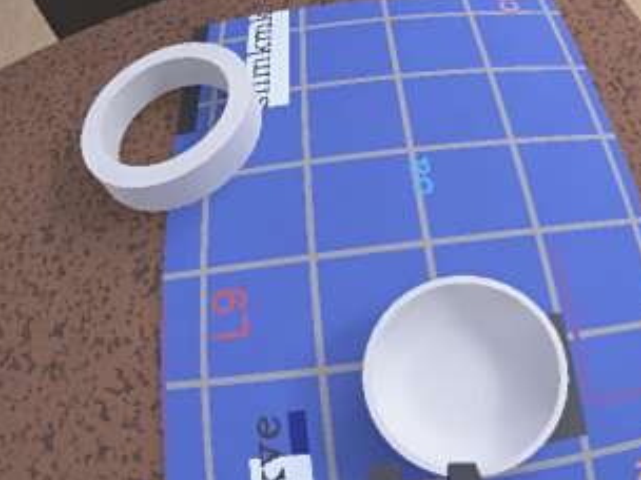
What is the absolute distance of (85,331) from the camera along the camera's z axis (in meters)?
0.242

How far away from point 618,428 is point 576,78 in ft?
0.652

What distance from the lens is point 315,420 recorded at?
0.672 feet

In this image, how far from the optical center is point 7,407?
0.230m

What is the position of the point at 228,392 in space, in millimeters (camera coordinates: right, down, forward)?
(-41, 65, 215)

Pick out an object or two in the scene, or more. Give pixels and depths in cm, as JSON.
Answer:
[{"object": "bowl", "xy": [464, 375], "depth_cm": 19.9}]

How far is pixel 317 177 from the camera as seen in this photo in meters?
0.257

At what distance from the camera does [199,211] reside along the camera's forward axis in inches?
10.18

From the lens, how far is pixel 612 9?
296 mm

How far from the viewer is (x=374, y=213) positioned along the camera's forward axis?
0.798 ft

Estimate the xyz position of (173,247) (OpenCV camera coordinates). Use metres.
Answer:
(-0.074, 0.003, 0.252)

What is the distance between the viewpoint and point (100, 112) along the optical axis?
10.66 inches

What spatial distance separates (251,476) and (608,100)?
0.275 metres

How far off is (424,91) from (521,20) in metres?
0.094
